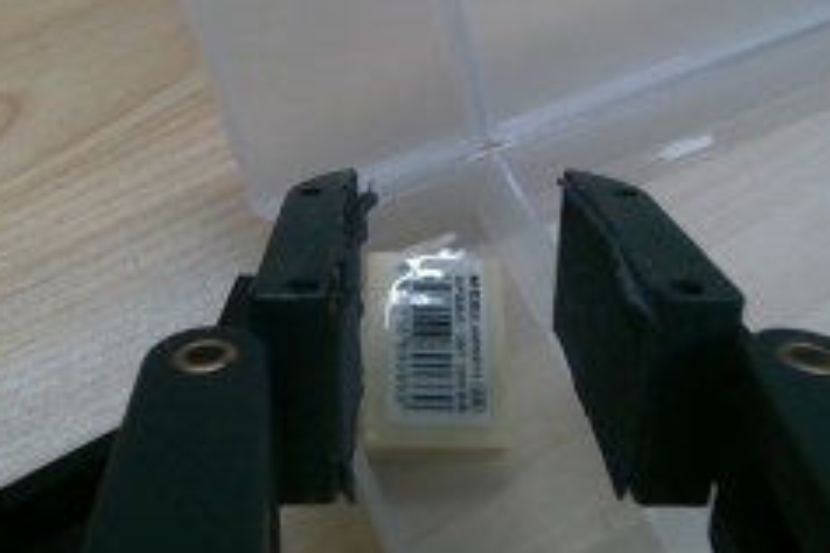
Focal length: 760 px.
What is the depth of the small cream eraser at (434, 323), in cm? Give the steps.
Real size ≈ 3.1 cm
Edges: (434, 253), (434, 446)
Size in pixels = 446 − 253 = 193 px
Distance = focal length × real size ÷ size in pixels = 760 × 3.1 ÷ 193 = 12.2 cm
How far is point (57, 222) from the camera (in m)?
0.143
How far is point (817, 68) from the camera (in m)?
0.165
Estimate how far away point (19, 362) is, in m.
0.130
